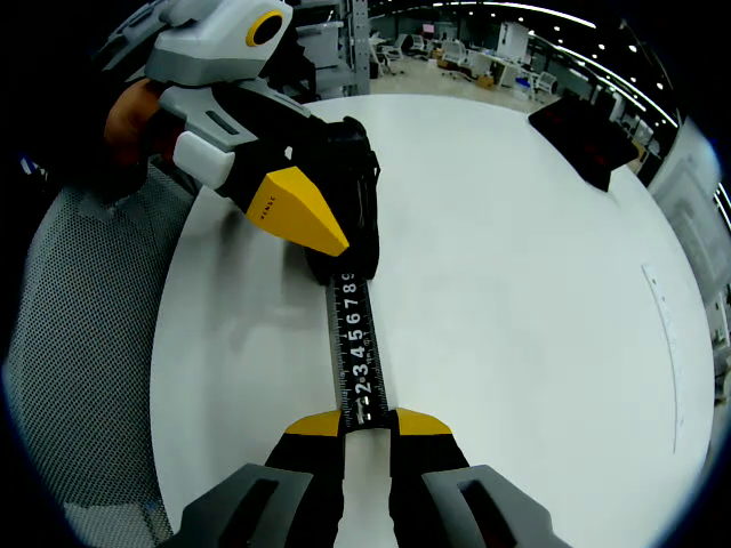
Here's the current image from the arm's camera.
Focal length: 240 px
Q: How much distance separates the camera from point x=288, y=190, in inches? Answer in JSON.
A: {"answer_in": 3.6}
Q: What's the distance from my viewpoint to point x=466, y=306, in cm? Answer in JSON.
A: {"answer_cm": 15.3}
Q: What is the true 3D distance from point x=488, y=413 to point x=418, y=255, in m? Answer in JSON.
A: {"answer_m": 0.120}
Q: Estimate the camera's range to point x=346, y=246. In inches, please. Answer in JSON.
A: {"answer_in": 4.4}
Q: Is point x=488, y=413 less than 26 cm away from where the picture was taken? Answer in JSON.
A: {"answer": true}
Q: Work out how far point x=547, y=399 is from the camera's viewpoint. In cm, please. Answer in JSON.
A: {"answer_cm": 11.9}
